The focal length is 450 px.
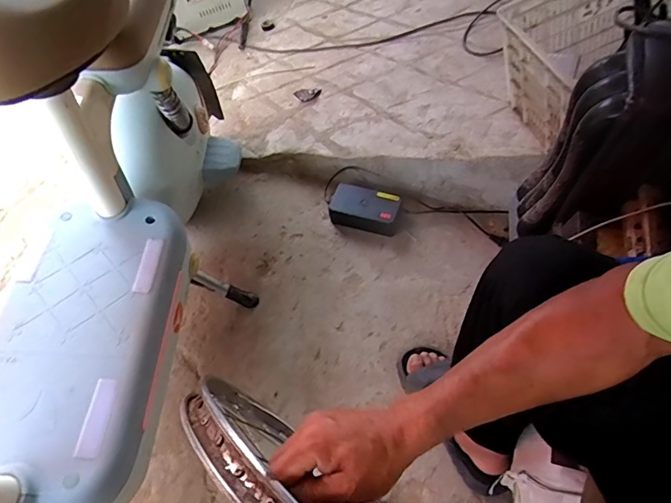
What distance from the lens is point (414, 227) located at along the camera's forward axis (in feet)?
3.538

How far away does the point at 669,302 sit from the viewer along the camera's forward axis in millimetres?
315

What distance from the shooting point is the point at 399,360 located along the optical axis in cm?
89.2

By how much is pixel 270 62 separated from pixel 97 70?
843mm

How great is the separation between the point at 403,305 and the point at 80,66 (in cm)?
71.3

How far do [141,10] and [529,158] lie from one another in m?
0.776

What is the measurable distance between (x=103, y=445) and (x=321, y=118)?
0.889 metres

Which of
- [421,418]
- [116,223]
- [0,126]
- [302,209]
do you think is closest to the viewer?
[421,418]

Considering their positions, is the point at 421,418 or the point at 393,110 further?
the point at 393,110

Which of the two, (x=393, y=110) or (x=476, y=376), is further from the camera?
(x=393, y=110)

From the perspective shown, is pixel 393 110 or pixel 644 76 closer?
pixel 644 76

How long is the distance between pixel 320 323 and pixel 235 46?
1.055 meters

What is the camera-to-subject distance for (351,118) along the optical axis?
1172mm

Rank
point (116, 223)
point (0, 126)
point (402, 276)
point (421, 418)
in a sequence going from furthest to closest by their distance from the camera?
point (0, 126) → point (402, 276) → point (116, 223) → point (421, 418)

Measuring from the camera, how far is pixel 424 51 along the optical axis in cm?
122.2

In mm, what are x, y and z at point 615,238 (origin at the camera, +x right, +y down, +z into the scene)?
(399, -18, 645)

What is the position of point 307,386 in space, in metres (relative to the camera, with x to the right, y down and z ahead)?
(-0.054, 0.266, 0.893)

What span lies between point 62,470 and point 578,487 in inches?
24.39

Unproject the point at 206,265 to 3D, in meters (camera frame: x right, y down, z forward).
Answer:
(-0.306, 0.034, 1.072)

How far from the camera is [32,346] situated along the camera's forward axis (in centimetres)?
66.1

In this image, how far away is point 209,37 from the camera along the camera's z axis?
156.1 cm

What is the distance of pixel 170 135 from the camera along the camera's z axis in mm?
903

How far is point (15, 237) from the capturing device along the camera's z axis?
3.958 feet
